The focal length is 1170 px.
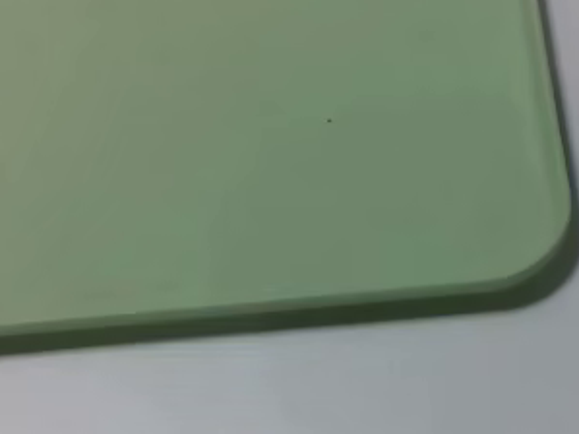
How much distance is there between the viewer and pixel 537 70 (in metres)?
0.42

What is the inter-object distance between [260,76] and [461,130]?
78 millimetres

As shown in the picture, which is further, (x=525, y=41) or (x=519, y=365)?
(x=525, y=41)

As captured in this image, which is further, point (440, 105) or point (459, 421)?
point (440, 105)

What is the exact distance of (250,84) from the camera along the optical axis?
437 millimetres

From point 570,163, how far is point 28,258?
0.19 meters

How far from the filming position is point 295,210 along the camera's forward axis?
405 mm

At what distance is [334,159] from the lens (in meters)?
0.41

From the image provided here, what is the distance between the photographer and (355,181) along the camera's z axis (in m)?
0.41

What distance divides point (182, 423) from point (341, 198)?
0.308 feet

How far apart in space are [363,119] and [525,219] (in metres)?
0.07

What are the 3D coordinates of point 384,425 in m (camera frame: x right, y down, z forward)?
(0.029, 0.065, 0.363)

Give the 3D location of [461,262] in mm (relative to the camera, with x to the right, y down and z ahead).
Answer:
(57, 15, 385)

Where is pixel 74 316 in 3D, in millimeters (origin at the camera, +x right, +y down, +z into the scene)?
(-70, 33, 393)

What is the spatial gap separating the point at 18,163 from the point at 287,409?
0.14 metres

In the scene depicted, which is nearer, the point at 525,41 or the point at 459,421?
the point at 459,421

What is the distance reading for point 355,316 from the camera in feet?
1.27

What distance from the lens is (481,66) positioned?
431mm

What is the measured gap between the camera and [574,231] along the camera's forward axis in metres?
0.39

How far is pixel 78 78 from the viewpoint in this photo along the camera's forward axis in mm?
447

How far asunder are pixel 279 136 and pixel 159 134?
0.04 meters
